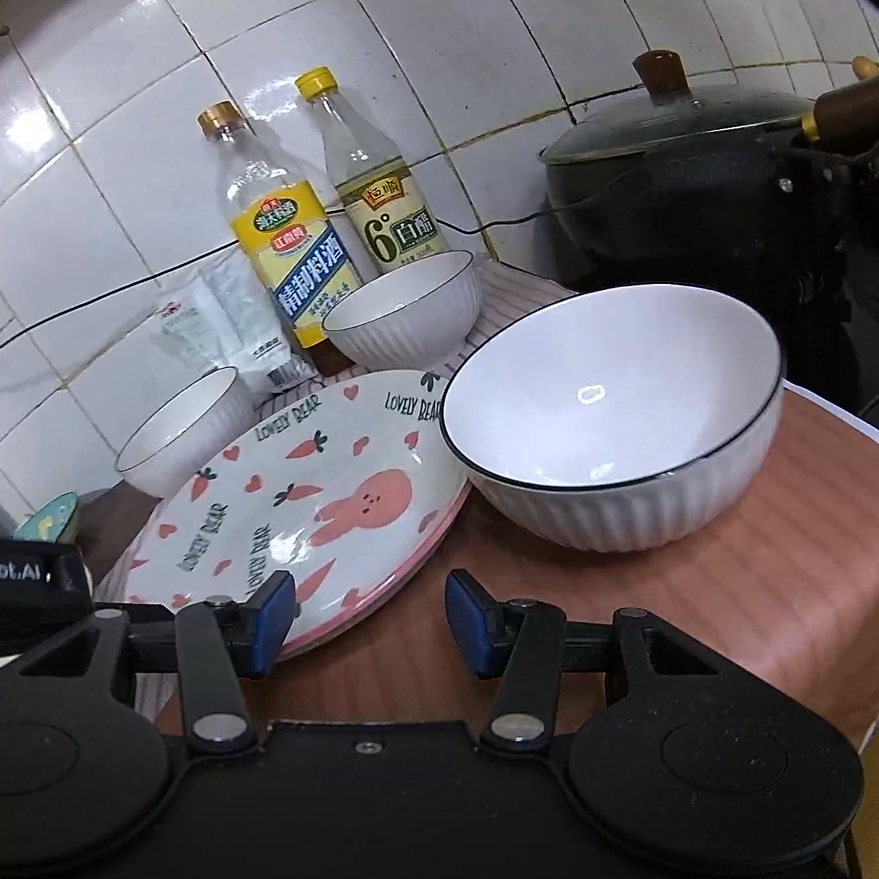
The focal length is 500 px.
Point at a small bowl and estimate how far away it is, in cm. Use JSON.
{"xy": [411, 318], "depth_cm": 29.4}
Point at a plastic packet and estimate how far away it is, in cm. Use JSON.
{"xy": [216, 316], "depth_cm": 42.3}
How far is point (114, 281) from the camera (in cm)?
41.9
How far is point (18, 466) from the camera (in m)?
0.49
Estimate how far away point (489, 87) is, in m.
0.37
